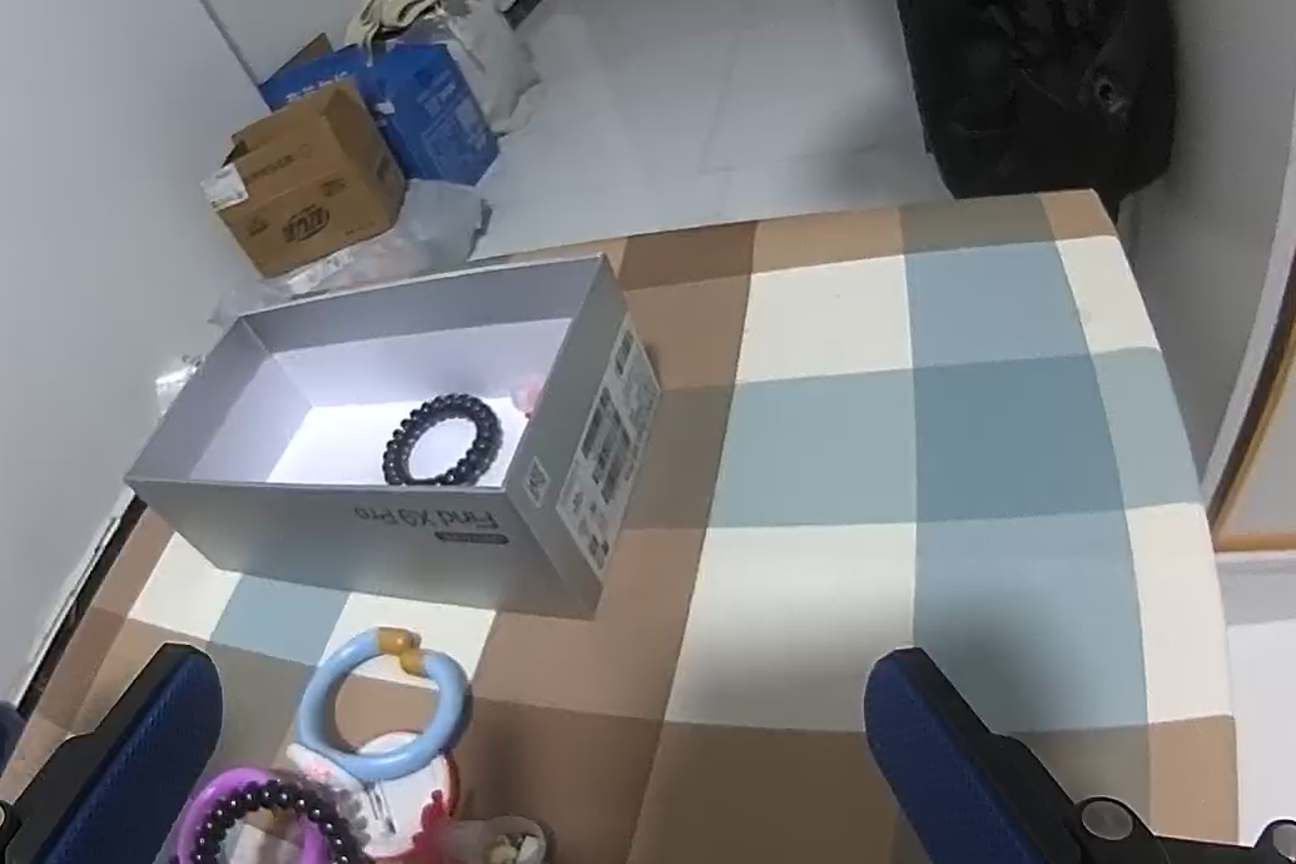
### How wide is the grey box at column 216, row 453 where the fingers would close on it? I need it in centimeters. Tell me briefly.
Around 11.4cm, I'd say.

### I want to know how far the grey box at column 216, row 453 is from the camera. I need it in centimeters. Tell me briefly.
Its depth is about 31.0cm.

